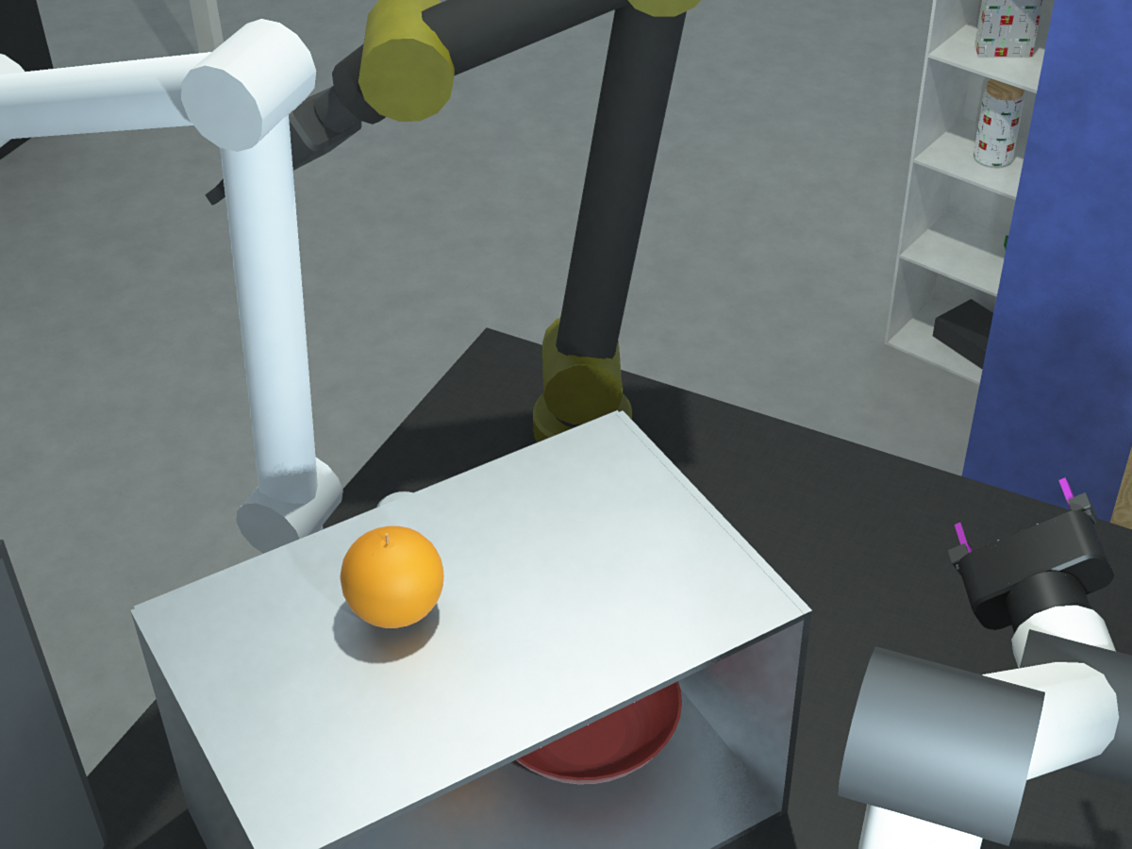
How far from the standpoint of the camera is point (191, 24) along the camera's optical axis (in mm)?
4263

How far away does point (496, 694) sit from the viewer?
1275 mm

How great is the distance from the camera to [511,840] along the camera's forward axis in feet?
4.89

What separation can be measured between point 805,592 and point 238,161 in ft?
2.57

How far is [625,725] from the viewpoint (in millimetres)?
1583

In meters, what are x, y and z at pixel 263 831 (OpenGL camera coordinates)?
(-0.220, -0.296, -1.184)

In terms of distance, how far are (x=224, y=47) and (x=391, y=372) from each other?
1.96 meters

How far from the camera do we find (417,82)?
1.52 meters

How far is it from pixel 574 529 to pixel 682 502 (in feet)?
0.33

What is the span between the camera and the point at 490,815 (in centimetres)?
151.3

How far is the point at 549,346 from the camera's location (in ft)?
6.07

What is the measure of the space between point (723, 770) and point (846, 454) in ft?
1.58

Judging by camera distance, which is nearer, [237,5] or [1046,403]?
[1046,403]

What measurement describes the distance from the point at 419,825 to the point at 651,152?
0.70 m

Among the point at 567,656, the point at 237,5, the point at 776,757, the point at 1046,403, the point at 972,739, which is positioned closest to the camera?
the point at 972,739

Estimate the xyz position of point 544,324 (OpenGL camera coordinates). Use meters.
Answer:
(-0.043, 0.202, -3.282)

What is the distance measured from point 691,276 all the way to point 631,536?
2041 millimetres

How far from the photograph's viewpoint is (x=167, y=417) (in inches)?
121.58

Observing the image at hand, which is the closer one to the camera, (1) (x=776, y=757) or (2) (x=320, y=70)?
(1) (x=776, y=757)

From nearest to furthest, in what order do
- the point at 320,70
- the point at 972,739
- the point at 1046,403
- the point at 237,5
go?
the point at 972,739, the point at 1046,403, the point at 320,70, the point at 237,5

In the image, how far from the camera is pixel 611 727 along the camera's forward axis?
62.27 inches

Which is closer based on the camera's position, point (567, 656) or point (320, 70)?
point (567, 656)

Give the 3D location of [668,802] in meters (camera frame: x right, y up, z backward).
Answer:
(0.095, -0.352, -1.521)
